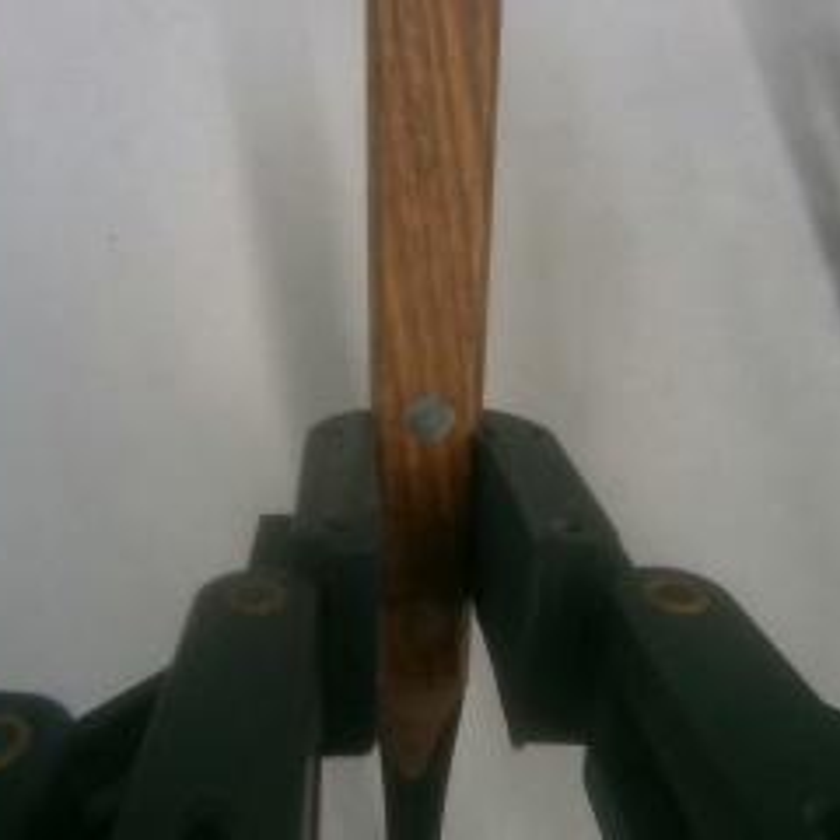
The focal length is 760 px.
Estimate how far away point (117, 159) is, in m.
0.152
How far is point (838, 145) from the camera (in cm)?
15.5
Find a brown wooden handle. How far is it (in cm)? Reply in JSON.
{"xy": [428, 225], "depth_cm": 8.1}
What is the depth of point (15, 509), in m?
0.143
